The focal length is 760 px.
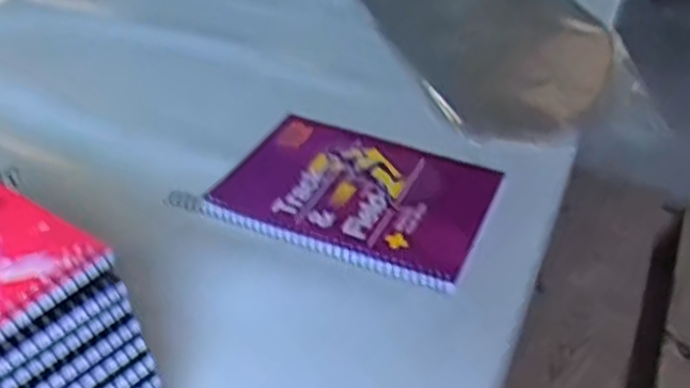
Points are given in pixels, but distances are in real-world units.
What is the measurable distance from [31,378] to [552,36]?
825 millimetres

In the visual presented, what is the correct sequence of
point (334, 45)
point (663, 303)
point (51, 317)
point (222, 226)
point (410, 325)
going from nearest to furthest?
point (51, 317), point (410, 325), point (222, 226), point (334, 45), point (663, 303)

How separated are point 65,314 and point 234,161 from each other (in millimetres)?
286

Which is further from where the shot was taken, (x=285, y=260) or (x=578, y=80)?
(x=578, y=80)

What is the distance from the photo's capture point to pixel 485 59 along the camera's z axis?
3.580 feet

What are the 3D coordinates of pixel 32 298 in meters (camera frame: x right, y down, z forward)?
(-0.133, 0.045, 0.322)

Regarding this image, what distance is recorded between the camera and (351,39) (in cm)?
76.5

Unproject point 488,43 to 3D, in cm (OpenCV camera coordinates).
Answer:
(20.3, -21.3, 107.7)

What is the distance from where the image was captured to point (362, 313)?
0.49m

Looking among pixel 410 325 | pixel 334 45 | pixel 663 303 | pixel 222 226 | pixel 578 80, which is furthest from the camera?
pixel 663 303

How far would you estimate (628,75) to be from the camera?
82.1 cm

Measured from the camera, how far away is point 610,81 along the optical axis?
2.845 feet

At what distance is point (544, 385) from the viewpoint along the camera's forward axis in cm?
123.2

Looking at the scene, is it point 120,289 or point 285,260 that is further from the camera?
point 285,260

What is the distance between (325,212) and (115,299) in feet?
0.75

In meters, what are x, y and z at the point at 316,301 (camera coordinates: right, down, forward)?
(-0.018, 0.070, 0.489)

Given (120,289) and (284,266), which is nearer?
(120,289)

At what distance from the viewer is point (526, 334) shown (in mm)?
1272

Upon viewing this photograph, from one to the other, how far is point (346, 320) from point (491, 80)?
0.69 m

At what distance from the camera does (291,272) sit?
50.5 cm

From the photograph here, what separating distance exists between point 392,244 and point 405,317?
61 mm

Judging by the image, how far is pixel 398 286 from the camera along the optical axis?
50.5 cm

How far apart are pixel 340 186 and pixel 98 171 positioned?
19.1cm
